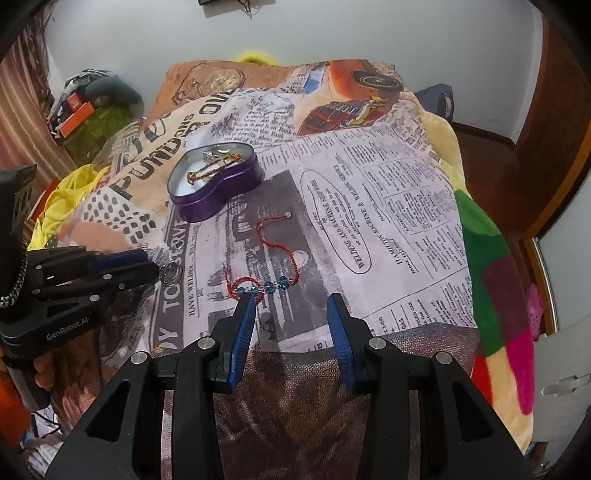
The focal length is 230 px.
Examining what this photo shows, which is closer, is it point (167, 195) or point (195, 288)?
point (195, 288)

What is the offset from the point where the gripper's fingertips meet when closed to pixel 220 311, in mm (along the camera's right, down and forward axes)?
(-47, 9, 15)

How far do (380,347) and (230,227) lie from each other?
0.158 m

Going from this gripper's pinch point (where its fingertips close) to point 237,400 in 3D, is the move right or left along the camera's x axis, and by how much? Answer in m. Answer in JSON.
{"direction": "left", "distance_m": 0.030}

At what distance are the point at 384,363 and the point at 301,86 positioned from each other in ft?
2.210

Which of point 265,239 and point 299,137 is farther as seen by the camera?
point 299,137

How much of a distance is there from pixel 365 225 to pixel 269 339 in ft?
0.386

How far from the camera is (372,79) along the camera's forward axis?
0.472 metres

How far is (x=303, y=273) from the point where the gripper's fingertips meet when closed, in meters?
0.031

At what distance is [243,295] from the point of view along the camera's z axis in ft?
0.378

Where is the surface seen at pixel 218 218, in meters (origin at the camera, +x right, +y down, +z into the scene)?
(-0.066, -0.025, 0.210)

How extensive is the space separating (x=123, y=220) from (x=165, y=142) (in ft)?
0.592

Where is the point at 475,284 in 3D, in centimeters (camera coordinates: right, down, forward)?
(14.9, 3.2, 13.5)

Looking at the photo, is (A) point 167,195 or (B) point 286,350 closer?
(B) point 286,350

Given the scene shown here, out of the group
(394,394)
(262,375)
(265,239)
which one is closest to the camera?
(394,394)

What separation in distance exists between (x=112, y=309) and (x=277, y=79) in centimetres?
69.5

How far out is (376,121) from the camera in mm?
282

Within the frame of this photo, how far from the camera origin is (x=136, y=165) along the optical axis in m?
0.274

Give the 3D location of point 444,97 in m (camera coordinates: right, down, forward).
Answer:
(0.874, -0.818, 0.847)

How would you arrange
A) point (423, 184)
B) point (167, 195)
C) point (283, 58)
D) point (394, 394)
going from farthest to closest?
point (283, 58) > point (167, 195) > point (423, 184) > point (394, 394)

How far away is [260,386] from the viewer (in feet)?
0.368

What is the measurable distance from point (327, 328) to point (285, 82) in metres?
0.669

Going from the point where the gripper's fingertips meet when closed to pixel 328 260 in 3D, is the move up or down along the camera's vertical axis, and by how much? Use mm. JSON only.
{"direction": "up", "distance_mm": 25}

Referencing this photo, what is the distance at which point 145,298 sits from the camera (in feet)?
0.517

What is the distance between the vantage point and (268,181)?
0.235m

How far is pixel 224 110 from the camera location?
30.4cm

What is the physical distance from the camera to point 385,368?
62mm
